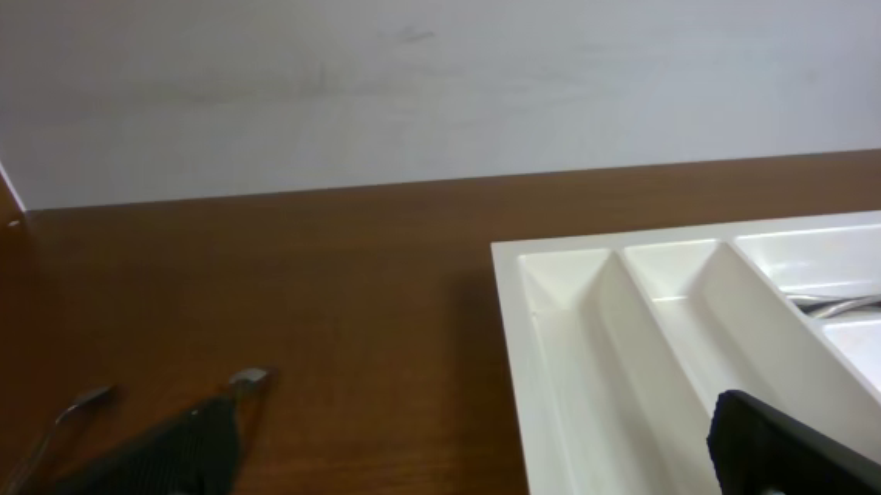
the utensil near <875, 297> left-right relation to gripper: right
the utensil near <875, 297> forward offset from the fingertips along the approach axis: 244 millimeters
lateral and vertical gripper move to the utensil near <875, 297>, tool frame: right: 296 millimeters, down: 127 millimeters
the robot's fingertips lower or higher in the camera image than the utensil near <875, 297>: lower
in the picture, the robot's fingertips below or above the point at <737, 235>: below
